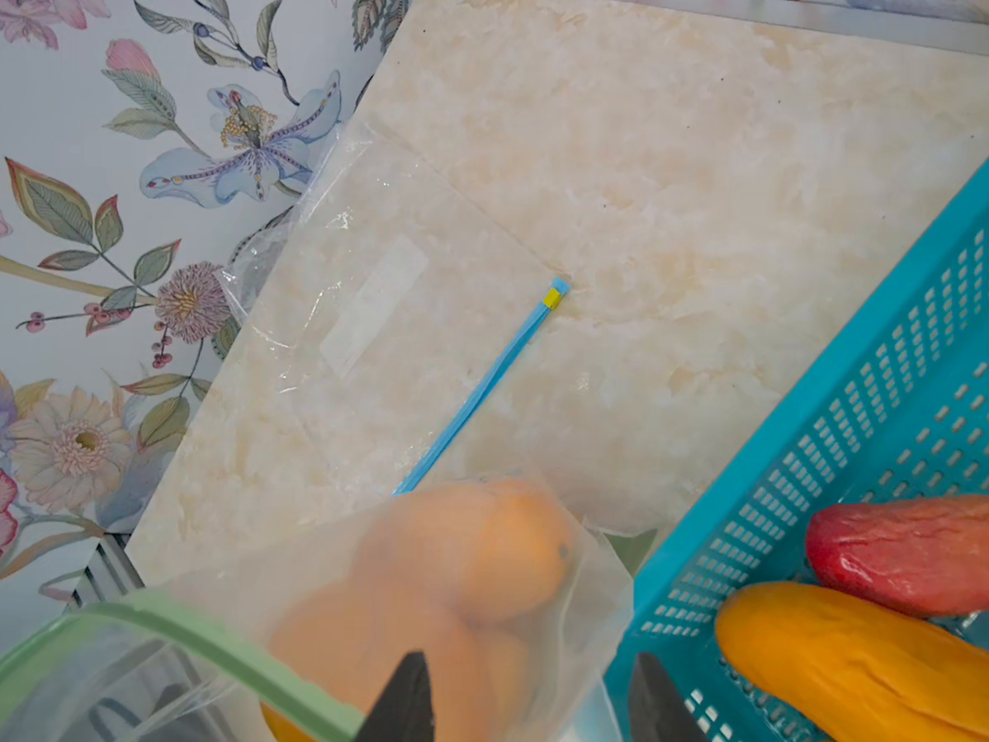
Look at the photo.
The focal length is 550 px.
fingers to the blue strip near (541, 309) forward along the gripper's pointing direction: 35.4 cm
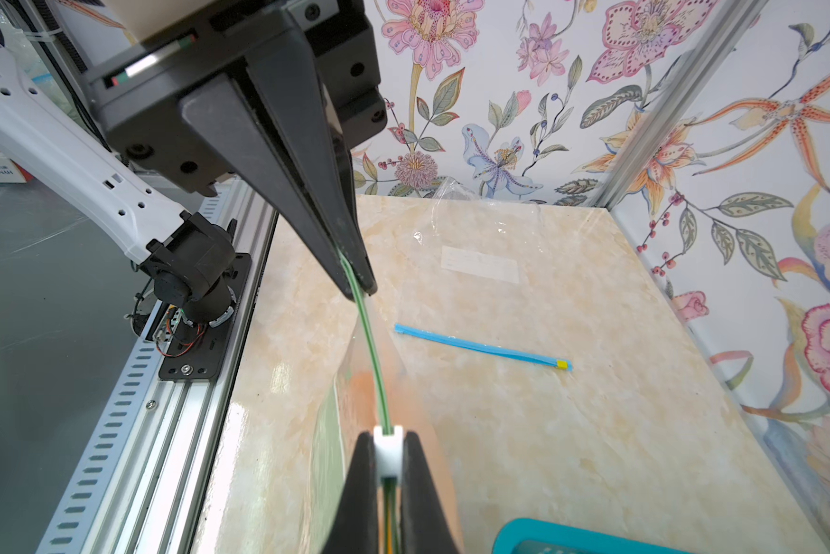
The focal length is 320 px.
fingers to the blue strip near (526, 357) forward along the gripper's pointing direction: 30.3 cm
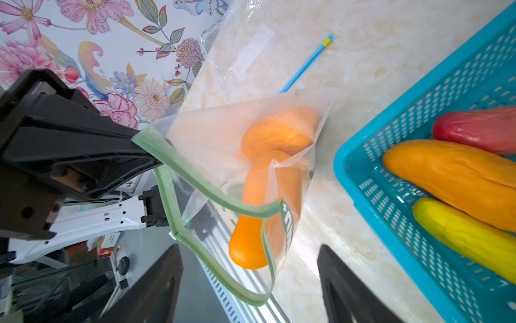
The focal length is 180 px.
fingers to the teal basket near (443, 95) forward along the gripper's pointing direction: 17.3 cm
